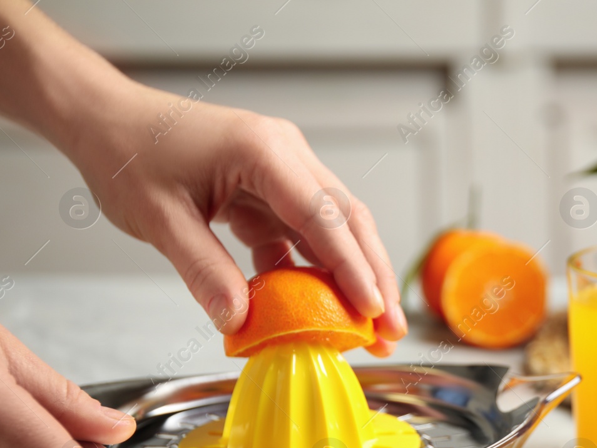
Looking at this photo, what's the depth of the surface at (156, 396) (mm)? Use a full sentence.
From where the picture was taken, the surface at (156, 396) is about 601mm away.
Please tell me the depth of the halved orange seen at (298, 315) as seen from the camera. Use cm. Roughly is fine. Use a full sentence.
The distance between the lens and the halved orange seen at (298, 315) is 55cm.
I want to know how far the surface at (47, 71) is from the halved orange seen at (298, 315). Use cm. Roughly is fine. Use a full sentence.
A straight line from the surface at (47, 71) to the halved orange seen at (298, 315) would be 17cm long.
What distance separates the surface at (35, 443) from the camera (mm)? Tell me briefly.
The surface at (35, 443) lies at roughly 496mm from the camera.
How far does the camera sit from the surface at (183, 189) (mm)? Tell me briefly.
The surface at (183, 189) is at a depth of 593mm.
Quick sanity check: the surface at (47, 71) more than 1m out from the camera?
no
